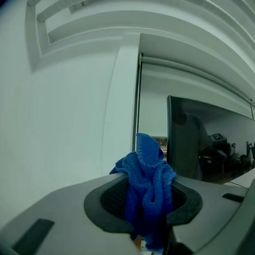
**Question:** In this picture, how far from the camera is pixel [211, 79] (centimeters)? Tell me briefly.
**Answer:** In this image, the depth of pixel [211, 79] is roughly 47.5 centimeters.

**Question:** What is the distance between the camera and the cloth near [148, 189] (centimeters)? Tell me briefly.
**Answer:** Seen from the camera, the cloth near [148, 189] lies at a depth of 7.8 centimeters.

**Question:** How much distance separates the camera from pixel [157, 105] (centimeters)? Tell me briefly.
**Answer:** In camera coordinates, pixel [157, 105] has a depth of 49.4 centimeters.

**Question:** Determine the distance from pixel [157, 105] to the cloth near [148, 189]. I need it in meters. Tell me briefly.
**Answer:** distance from pixel [157, 105] to the cloth near [148, 189] is roughly 0.498 meters

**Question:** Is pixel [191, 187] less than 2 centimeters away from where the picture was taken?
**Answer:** no

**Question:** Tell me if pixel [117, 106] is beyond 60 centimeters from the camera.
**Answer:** no

